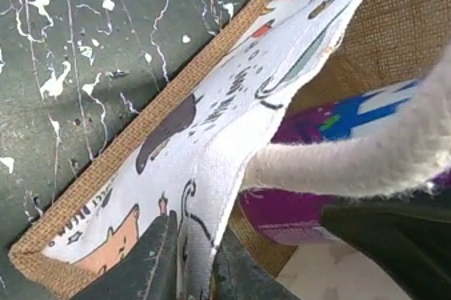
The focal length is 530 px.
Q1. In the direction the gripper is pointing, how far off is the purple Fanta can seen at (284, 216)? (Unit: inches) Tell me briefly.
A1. 2.6 in or so.

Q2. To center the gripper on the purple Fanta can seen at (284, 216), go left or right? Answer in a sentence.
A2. That's right.

